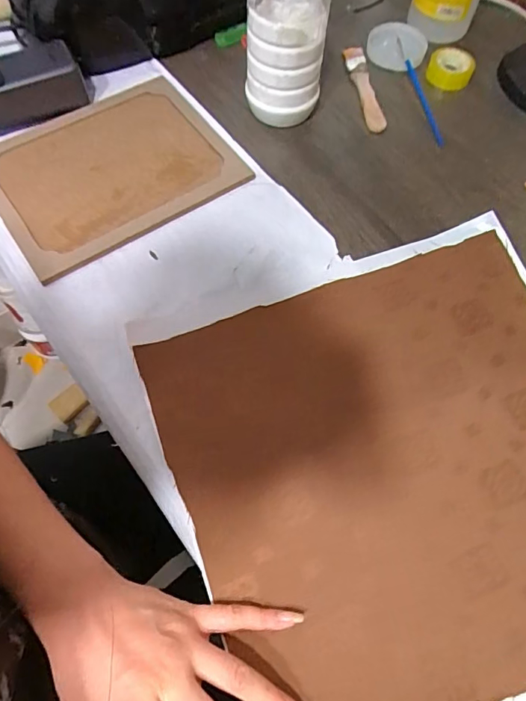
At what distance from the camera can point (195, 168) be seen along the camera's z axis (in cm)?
47.4

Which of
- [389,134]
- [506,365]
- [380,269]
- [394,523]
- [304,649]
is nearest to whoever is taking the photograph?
[304,649]

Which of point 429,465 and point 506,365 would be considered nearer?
point 429,465

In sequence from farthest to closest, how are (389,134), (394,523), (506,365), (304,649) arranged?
(389,134), (506,365), (394,523), (304,649)

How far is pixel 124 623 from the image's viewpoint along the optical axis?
0.964ft

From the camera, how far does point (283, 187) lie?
472 millimetres

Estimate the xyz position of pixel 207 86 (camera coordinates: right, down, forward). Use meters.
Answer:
(-0.068, -0.321, 0.574)

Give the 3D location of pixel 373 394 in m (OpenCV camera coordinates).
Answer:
(0.091, 0.036, 0.388)

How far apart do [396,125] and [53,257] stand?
38.3 centimetres

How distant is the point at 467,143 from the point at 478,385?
0.899 ft

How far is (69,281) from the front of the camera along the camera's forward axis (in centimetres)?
42.6

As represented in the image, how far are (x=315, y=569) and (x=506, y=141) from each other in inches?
18.67

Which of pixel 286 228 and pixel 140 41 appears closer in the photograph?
pixel 286 228

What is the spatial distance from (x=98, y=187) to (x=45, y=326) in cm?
15.3

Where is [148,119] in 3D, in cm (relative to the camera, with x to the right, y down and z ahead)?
(-12.2, -24.7, 50.4)

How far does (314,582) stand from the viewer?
0.33 metres

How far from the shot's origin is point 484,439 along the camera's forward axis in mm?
372

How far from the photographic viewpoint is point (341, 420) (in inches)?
14.98

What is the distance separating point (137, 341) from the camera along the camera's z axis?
0.39 metres

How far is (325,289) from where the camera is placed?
1.410 feet

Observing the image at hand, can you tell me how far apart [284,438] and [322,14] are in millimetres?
379

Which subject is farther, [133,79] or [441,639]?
[133,79]

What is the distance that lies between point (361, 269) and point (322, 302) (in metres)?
0.05
